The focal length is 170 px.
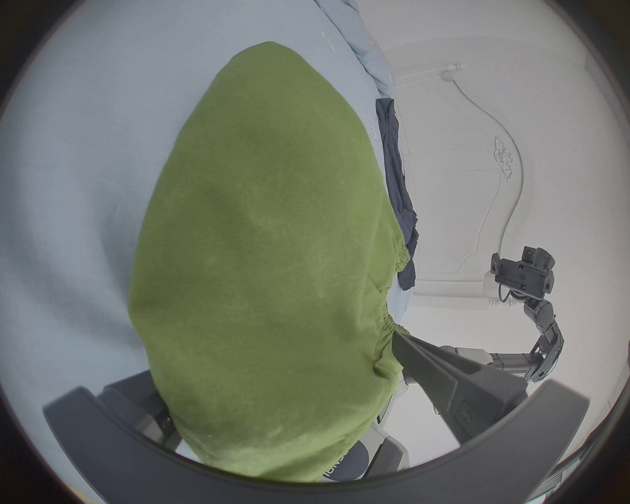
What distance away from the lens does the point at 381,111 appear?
0.399 m

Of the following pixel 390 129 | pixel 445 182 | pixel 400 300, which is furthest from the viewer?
pixel 445 182

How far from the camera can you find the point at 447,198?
676 mm

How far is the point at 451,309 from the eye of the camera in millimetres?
662

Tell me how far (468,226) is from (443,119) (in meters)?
0.603

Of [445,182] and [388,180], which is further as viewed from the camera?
[445,182]

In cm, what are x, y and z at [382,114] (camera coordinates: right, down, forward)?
(20.3, -41.4, 40.0)

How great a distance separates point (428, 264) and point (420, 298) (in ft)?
0.578

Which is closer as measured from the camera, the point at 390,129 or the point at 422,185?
the point at 390,129

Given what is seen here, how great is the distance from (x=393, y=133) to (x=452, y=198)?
0.491 meters

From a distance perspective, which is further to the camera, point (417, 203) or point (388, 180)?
point (417, 203)

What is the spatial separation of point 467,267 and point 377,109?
76.1 cm

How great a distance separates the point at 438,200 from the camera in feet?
2.311

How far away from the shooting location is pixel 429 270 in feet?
2.426

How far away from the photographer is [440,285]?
0.705 meters

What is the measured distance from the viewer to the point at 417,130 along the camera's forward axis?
734mm

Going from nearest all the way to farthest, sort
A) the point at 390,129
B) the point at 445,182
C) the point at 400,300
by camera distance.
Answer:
the point at 390,129
the point at 400,300
the point at 445,182

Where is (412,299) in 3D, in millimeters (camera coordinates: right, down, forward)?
(501, 241, 784)

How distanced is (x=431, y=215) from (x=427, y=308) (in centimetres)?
46.7

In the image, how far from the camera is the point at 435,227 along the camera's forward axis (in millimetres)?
720

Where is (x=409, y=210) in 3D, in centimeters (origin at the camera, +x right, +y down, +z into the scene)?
(31.9, -14.2, 52.2)

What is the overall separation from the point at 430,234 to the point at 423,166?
14.26 inches

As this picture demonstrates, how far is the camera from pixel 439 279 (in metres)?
0.709
